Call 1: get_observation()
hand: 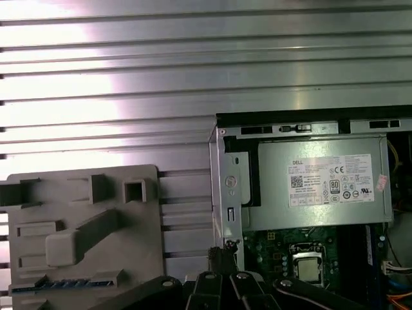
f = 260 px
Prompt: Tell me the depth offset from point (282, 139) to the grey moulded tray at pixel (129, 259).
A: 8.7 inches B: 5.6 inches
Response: B

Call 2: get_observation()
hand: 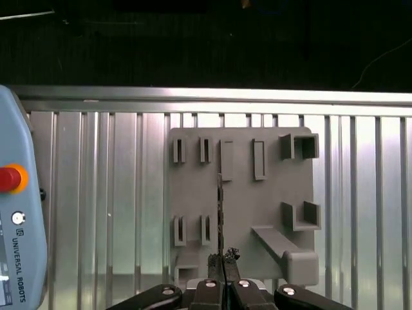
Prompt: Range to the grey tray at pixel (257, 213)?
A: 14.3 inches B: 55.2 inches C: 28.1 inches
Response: A

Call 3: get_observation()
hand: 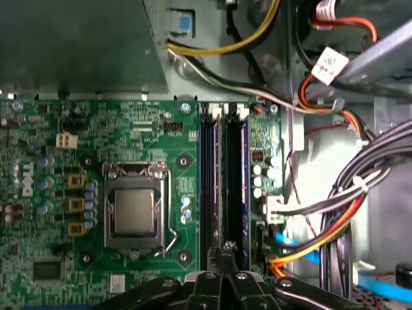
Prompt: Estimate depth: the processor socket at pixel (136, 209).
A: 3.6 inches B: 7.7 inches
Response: B

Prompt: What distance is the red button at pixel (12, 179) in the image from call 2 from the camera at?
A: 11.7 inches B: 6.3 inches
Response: A

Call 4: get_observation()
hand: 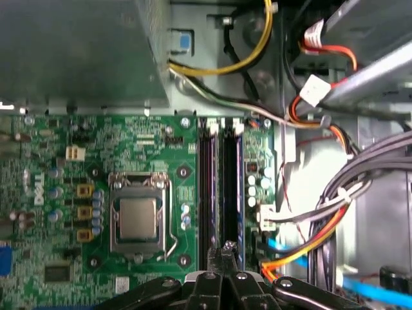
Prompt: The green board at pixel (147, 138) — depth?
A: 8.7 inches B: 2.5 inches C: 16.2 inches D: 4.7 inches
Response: A

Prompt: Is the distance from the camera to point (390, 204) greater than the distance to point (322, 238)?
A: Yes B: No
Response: A

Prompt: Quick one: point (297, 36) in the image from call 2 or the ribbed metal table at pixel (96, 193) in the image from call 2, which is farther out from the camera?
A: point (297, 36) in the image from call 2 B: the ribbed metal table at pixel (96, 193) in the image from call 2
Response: A

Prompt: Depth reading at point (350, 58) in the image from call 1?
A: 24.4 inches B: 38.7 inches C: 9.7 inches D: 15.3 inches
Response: D

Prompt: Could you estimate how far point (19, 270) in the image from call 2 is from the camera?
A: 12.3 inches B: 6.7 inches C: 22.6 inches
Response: A

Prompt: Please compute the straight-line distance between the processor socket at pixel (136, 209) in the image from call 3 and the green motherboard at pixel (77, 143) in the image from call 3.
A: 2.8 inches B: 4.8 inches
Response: A

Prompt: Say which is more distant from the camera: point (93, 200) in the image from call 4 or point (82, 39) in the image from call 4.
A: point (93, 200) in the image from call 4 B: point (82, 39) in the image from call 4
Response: A

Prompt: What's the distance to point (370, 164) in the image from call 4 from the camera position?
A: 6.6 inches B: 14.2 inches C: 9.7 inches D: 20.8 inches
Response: A

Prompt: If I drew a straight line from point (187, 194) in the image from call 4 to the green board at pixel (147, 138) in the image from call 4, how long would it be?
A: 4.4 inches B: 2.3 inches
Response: B

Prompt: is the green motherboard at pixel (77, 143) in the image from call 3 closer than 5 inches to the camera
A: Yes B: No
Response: B

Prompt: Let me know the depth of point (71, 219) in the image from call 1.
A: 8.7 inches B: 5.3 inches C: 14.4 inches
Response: C

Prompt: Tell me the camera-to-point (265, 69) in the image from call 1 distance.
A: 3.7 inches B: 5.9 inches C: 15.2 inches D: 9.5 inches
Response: C

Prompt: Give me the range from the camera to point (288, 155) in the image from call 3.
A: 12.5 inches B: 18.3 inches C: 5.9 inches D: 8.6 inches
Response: D

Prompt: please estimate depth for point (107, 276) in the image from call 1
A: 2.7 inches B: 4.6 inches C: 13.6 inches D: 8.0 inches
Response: C

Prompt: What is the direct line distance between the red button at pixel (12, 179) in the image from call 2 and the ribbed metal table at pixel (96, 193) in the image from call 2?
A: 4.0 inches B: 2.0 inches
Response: A

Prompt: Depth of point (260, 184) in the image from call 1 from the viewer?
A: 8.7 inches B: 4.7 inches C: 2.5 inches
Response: A

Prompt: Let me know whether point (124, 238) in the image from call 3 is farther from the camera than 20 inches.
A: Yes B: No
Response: B

